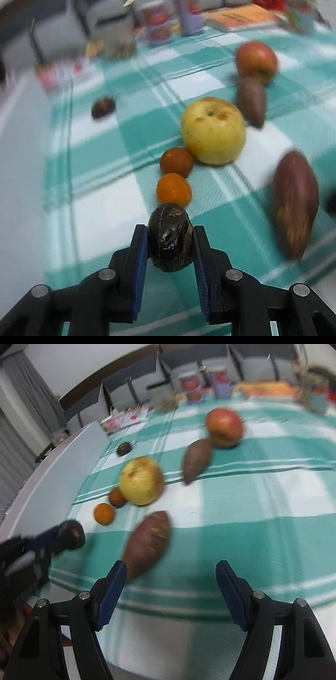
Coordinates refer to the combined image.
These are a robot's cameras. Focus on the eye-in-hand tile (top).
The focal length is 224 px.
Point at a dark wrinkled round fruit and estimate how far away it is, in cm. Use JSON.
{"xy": [170, 241], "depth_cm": 11.6}
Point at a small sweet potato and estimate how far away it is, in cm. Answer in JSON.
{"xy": [251, 99], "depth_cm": 23.6}
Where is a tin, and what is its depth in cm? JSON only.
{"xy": [303, 20], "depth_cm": 39.9}
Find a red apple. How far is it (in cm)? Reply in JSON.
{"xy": [256, 62], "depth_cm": 25.9}
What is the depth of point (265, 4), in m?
1.019
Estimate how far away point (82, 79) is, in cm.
46.2
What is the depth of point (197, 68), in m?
0.369
